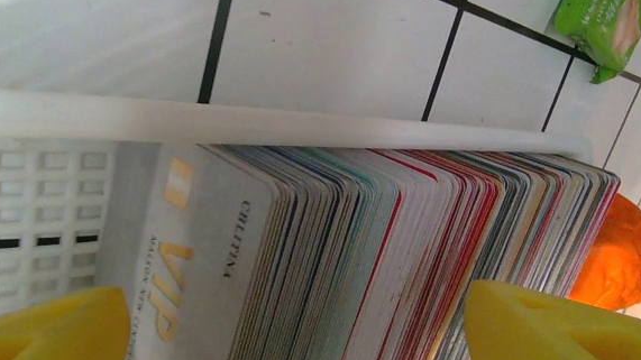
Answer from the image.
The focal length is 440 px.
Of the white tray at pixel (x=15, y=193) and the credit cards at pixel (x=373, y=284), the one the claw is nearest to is the credit cards.
